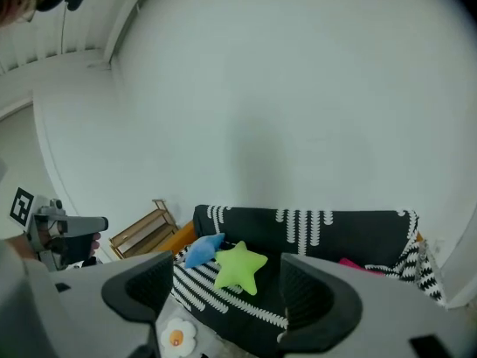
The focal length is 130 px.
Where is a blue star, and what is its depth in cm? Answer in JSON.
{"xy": [203, 251], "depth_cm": 82.7}
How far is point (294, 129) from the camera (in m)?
0.51
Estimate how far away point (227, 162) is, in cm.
82.2
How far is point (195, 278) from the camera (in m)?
0.79
